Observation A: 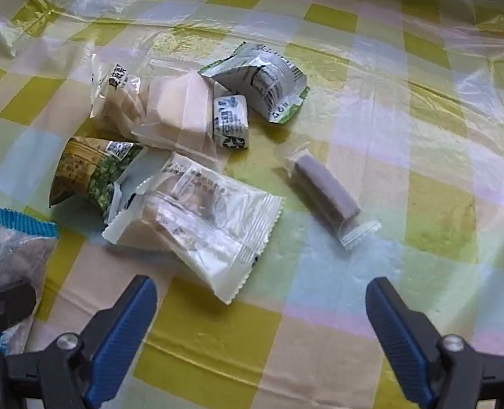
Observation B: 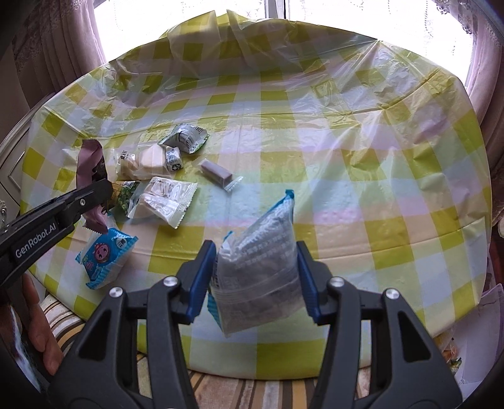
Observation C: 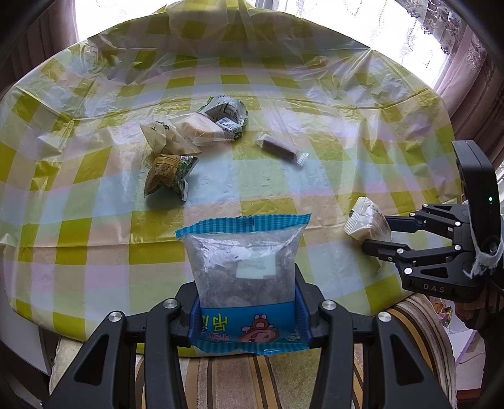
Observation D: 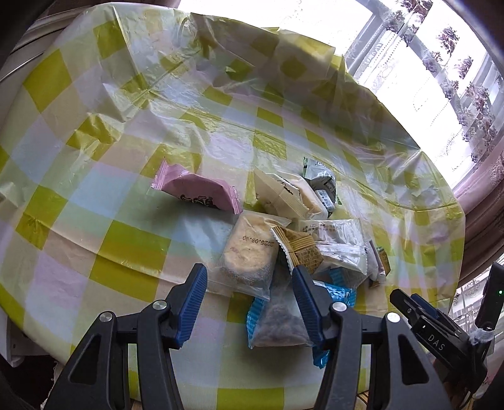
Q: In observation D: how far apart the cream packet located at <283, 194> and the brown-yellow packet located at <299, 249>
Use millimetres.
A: Approximately 64mm
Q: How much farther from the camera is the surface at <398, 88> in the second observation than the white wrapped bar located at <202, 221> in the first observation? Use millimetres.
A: 106mm
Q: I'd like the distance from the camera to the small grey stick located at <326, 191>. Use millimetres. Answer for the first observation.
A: Approximately 160mm
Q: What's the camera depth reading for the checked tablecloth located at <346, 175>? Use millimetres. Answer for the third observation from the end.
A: Approximately 220mm
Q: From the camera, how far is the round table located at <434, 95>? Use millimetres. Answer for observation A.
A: Approximately 228mm
